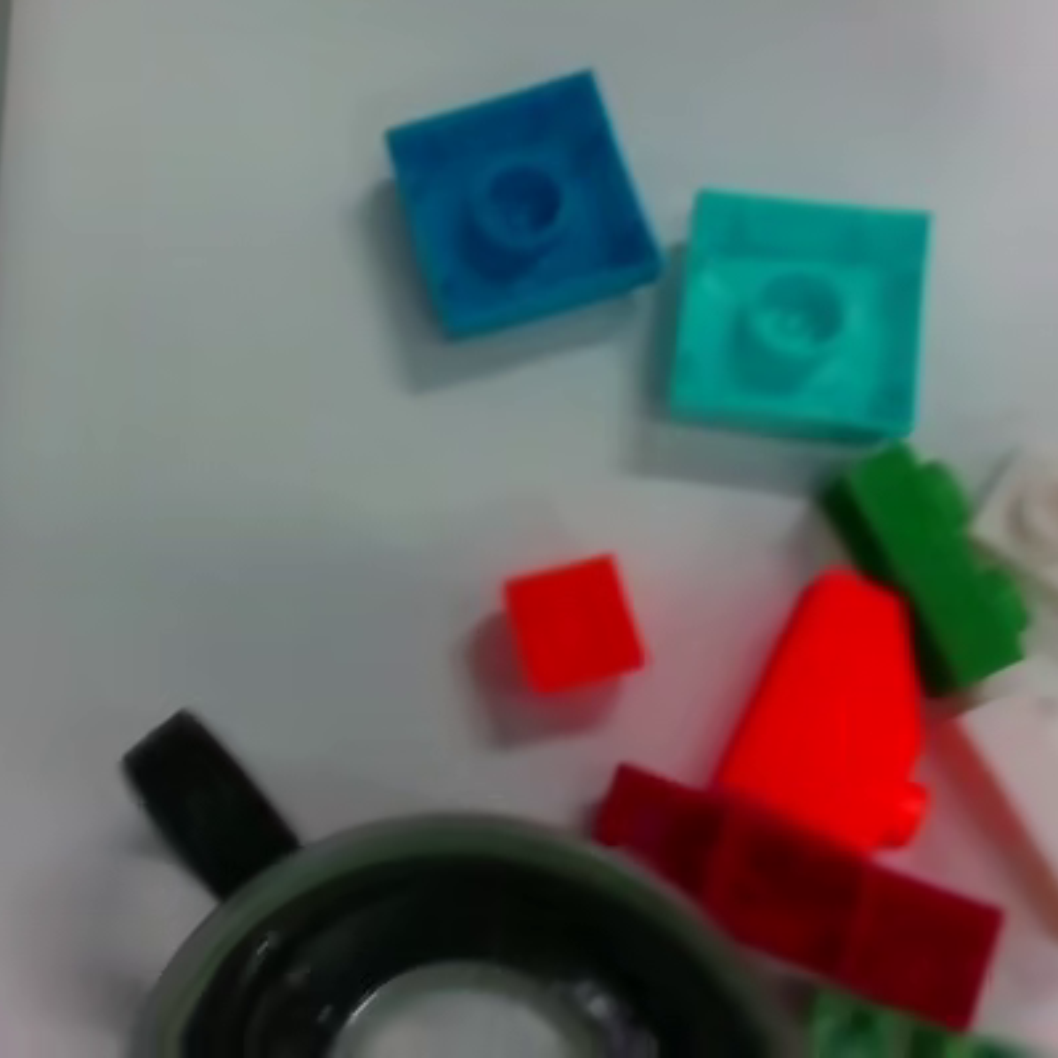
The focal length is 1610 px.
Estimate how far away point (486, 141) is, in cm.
23.2
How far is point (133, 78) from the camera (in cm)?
25.1
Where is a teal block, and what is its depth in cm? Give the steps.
Location: (802, 295)
Endpoints: (683, 306), (920, 331)
Apparent span = √((920 − 683)² + (331 − 306)²) = 238 px
True span ≈ 3.1 cm
Depth = focal length × true span ÷ apparent span = 1610 × 3.1 ÷ 238 = 21.0 cm
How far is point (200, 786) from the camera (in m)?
0.209
